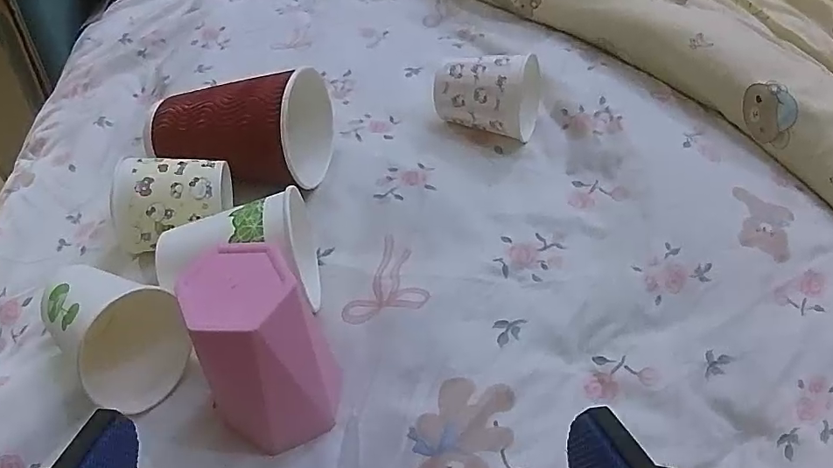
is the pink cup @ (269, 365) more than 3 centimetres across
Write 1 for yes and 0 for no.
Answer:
1
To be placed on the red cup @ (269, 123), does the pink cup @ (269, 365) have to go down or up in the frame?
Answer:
Up
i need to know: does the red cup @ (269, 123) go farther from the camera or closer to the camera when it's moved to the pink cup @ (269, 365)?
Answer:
Closer
